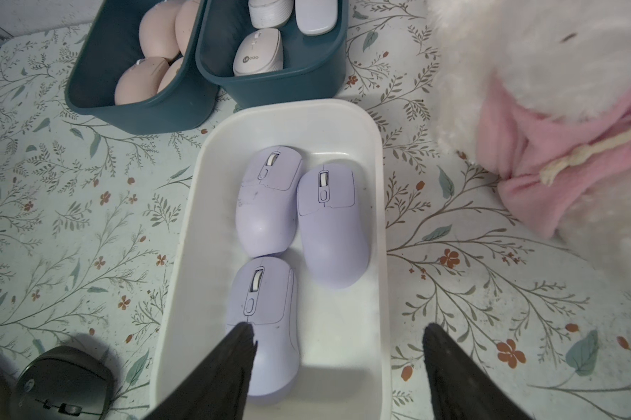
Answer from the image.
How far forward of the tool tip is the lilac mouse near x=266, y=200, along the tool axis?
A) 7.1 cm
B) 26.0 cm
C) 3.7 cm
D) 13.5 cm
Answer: D
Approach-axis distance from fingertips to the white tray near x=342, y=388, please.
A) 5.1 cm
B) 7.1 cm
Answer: A
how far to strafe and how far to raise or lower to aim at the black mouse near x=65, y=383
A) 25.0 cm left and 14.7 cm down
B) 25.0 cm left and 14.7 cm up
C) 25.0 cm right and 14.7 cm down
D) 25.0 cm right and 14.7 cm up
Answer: A
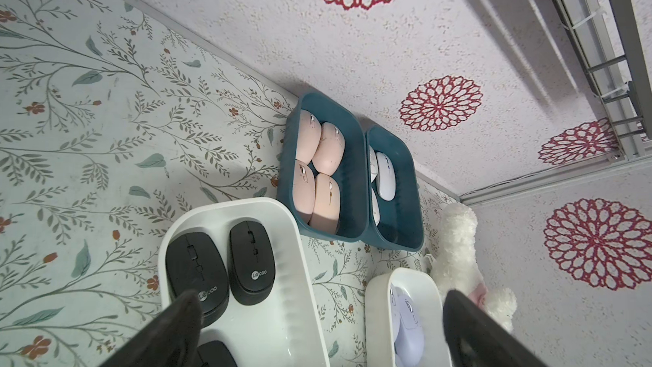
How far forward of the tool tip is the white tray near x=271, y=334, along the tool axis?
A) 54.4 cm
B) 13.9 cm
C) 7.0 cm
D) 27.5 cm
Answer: B
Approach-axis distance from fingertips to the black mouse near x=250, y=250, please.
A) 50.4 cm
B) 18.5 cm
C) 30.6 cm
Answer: B
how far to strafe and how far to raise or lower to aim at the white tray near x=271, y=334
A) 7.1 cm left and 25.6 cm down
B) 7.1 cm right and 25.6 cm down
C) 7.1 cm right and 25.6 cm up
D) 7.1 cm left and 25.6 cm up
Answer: A
